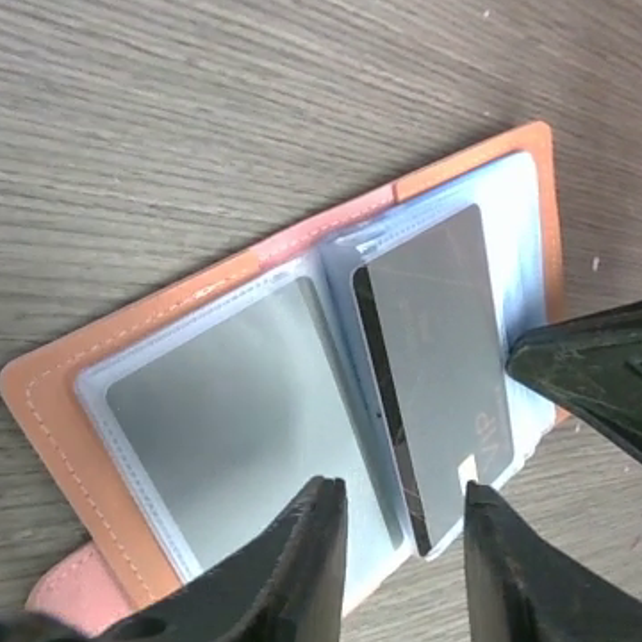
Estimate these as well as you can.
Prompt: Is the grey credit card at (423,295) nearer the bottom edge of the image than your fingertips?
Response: no

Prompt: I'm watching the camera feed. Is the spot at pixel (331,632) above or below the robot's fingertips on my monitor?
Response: below

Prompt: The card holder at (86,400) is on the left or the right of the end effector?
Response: left

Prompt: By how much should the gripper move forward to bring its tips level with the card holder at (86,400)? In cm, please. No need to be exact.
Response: 1

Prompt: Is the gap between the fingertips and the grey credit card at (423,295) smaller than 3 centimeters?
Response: no

